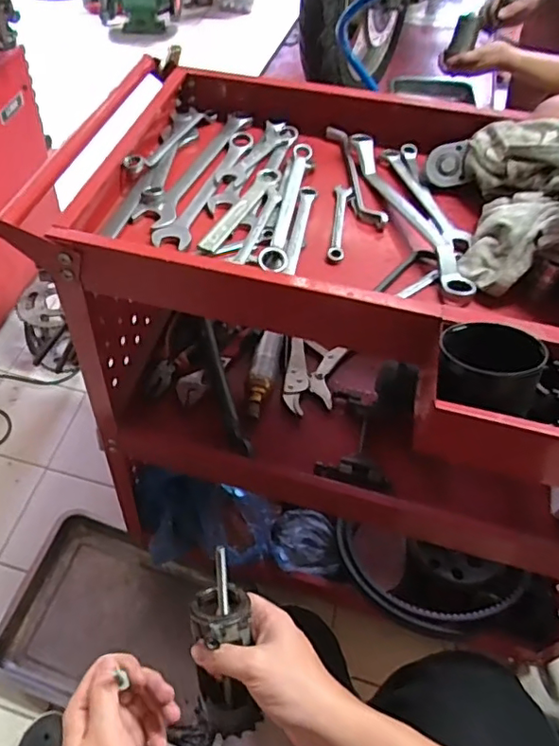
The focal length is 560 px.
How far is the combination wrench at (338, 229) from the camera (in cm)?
57.6
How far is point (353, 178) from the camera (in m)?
0.61
